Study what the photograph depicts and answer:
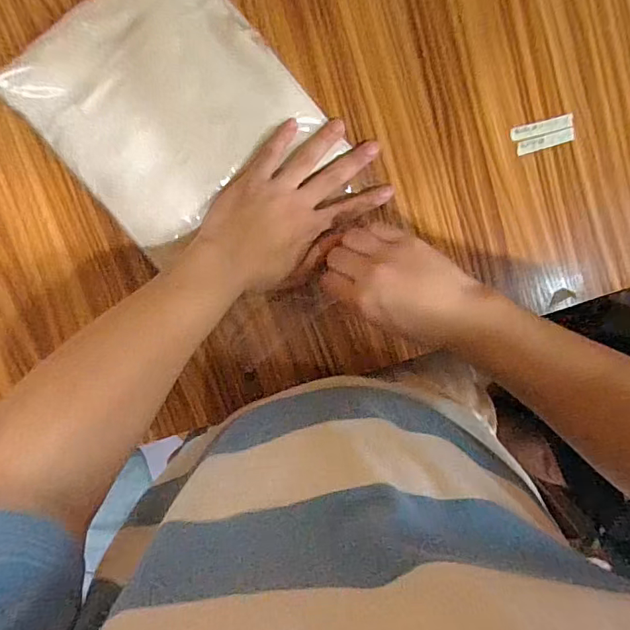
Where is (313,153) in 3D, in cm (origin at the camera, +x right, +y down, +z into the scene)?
(-0.2, -15.3, 45.7)

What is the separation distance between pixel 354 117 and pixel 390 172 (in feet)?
0.206

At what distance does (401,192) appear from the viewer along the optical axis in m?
0.477

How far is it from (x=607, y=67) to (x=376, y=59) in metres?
0.229

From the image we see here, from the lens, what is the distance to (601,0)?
0.466 metres

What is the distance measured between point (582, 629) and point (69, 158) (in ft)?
1.601

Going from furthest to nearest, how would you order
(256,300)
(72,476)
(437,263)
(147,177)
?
1. (256,300)
2. (147,177)
3. (437,263)
4. (72,476)

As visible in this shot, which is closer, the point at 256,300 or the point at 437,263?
the point at 437,263

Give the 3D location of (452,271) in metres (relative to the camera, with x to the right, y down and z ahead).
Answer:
(0.112, -0.035, 0.395)

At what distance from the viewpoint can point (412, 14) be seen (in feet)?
1.490

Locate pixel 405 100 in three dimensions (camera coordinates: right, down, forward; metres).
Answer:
(0.088, -0.206, 0.466)

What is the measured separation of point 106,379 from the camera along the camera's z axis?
0.994 ft

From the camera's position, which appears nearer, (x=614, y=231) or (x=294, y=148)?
(x=294, y=148)

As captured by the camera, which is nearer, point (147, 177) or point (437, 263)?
point (437, 263)

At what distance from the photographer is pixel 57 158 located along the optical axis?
446mm

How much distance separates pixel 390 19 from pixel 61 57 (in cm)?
29.5

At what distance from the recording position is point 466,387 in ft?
1.786

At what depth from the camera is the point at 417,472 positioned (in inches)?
12.05

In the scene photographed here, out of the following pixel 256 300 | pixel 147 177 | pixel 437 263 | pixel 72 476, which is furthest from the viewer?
pixel 256 300

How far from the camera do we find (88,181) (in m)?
0.439

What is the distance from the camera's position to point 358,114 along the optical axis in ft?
1.526

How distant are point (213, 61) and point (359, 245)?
20.9 cm

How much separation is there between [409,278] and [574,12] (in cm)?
32.4
